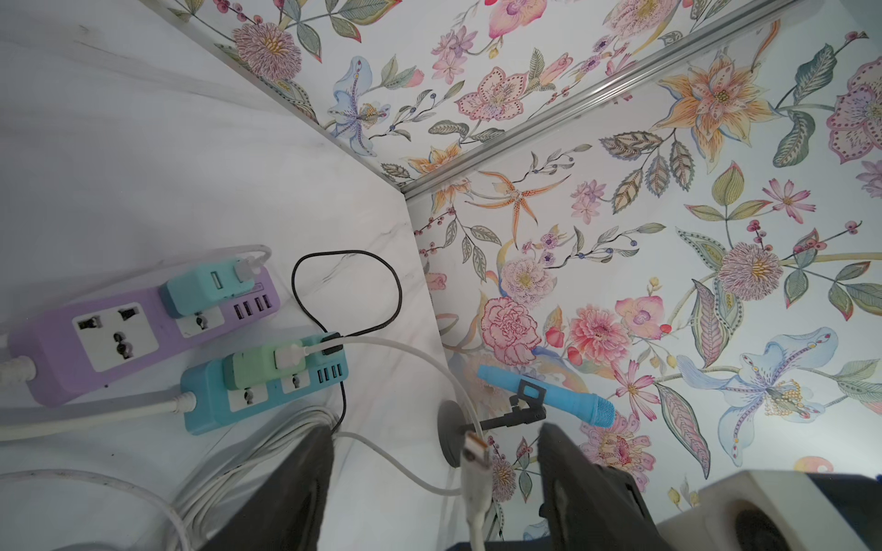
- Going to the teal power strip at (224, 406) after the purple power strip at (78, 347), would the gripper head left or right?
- Right.
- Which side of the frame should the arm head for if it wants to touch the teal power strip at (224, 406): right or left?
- Left.
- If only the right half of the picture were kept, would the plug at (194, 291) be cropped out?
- Yes.
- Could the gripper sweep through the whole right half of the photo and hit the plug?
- No.
